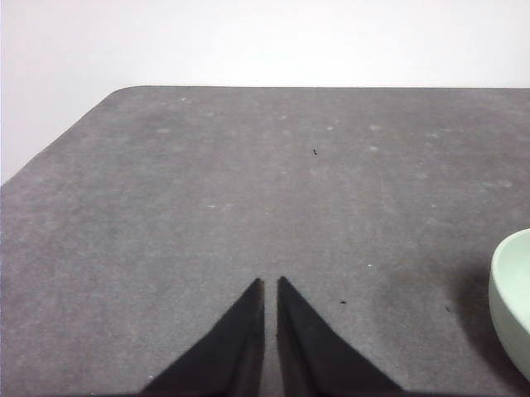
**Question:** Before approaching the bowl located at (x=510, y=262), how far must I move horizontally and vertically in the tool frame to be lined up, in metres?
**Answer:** 0.152 m to the right, 0.052 m down

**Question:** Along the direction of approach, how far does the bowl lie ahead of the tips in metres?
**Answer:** 0.107 m

